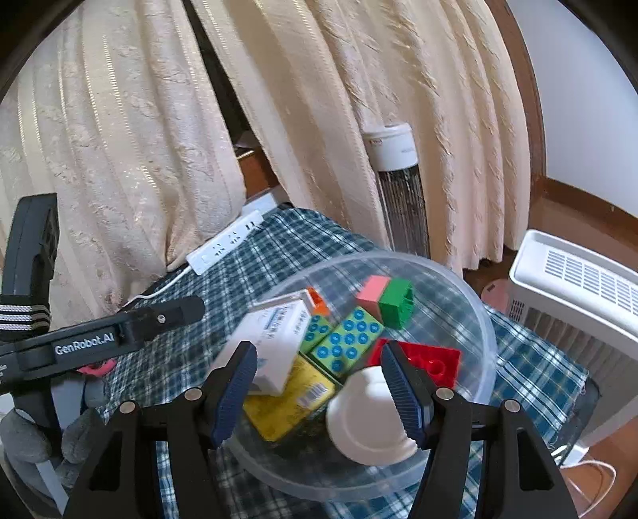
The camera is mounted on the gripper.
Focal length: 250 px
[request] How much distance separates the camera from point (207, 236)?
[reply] 45 cm from the camera.
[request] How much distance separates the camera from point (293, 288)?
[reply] 27 cm from the camera.
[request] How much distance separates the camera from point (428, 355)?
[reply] 15 cm from the camera.
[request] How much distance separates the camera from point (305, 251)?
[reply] 37 cm from the camera.
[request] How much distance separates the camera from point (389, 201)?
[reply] 56 cm from the camera.
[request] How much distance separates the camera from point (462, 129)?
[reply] 65 cm from the camera.
